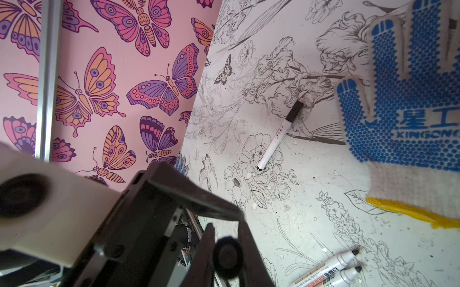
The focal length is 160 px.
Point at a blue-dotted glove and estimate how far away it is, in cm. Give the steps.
Position in the image: (401, 129)
Endpoints: (397, 19), (397, 211)
Apparent span = 211 - 19 = 192 px
True span ≈ 20.2 cm
Depth = focal length * true span / apparent span = 160 * 20.2 / 192 = 16.8 cm
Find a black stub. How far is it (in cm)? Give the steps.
Position in the image: (227, 253)
Endpoints: (212, 257), (242, 257)
Apparent span = 242 - 212 = 30 px
True span ≈ 1.2 cm
Depth = focal length * true span / apparent span = 160 * 1.2 / 30 = 6.4 cm
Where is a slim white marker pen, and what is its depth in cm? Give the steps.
Position in the image: (297, 106)
Endpoints: (258, 169), (300, 101)
Apparent span = sqrt((300 - 258)^2 + (169 - 101)^2) = 80 px
True span ≈ 13.2 cm
Depth = focal length * true span / apparent span = 160 * 13.2 / 80 = 26.4 cm
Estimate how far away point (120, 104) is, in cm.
54.2
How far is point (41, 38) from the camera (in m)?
0.385
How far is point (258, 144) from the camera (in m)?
0.335
